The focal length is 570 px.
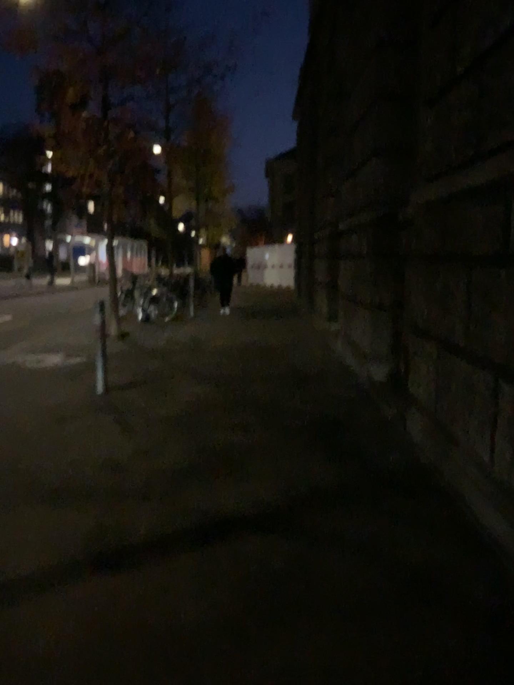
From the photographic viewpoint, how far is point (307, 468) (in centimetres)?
359

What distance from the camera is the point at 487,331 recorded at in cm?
290

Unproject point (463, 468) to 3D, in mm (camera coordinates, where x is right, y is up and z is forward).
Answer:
(1124, -723, 3115)

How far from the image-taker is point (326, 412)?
191 inches

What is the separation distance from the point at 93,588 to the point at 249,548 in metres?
0.70

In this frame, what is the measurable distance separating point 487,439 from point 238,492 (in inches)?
53.4

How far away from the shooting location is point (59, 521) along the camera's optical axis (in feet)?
9.53

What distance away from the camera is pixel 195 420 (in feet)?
15.3

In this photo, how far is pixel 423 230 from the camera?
12.8 ft

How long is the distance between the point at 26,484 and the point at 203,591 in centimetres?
162

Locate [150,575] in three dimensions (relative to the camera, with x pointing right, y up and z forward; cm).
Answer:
(-44, -100, 240)

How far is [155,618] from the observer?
6.92 ft

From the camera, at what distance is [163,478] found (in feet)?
11.2

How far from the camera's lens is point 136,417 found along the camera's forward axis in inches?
188

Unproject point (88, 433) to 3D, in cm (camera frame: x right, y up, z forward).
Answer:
(-127, -75, 435)
